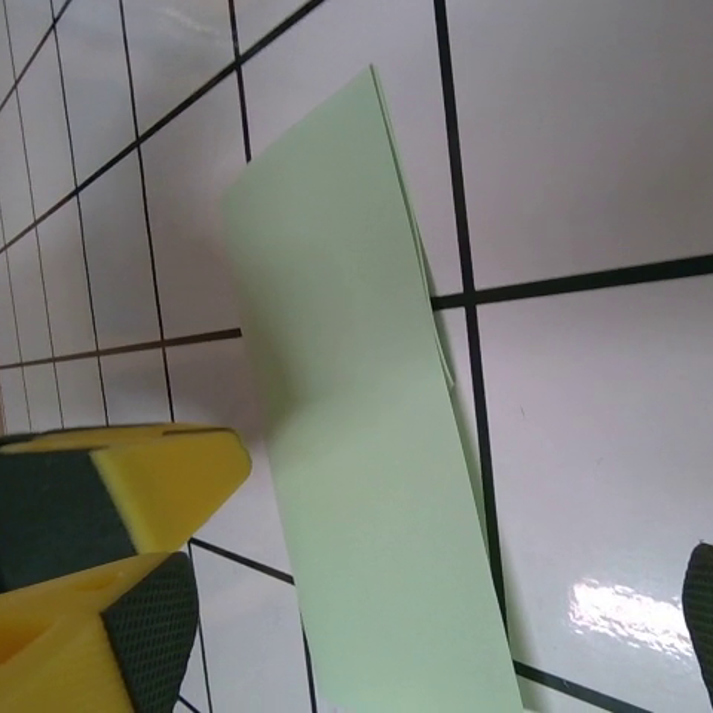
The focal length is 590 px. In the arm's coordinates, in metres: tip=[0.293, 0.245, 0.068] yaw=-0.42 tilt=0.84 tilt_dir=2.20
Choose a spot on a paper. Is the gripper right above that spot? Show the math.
Paper: pixel (369, 446)
Where the gripper would land: (613, 496)
Error right in the picture ≈ -0.083 m
Error up in the picture ≈ 0.000 m
Picture right, in the arm's axes = (cos(yaw), sin(yaw)) = (cos(-0.42), sin(-0.42)) = (0.913, -0.408)
Picture up, in the arm's axes = (-sin(yaw), cos(yaw)) = (0.408, 0.913)
Move = error right × picture right + error up × picture up = -0.083 × (0.913, -0.408) + 0.000 × (0.408, 0.913) = (-0.076, 0.034) m
Goal = tip + move = (0.293, 0.245) + (-0.076, 0.034) = (0.217, 0.279) m
Distance to move = √((-0.076)² + 0.034²) = 0.083 m
Lined up (within 0.02 m)? 0.083 ≥ 0.02, so no
